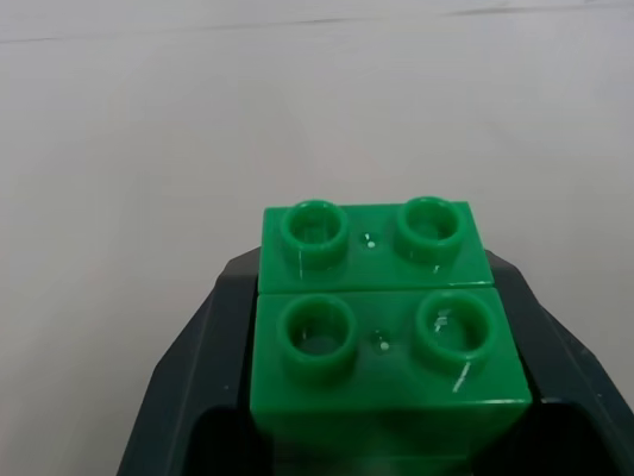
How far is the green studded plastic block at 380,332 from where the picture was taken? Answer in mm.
64

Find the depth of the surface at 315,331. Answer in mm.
64

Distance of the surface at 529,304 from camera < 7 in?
yes

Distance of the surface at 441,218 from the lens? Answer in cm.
7.4

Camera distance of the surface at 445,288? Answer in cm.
6.9

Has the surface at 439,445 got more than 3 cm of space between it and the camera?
yes

